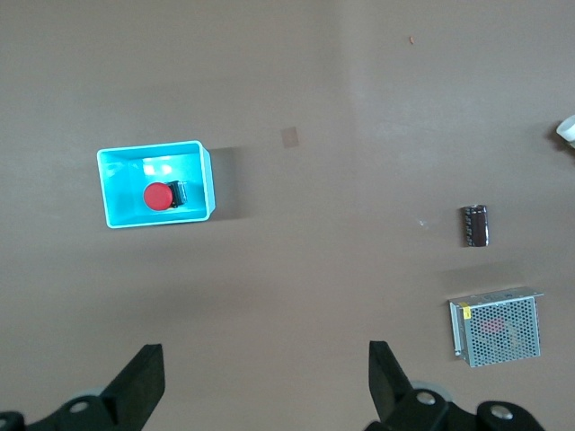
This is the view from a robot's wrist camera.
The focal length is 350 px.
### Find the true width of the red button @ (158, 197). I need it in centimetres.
roughly 3.8 cm

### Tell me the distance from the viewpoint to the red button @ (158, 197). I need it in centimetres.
Around 46.5 cm.

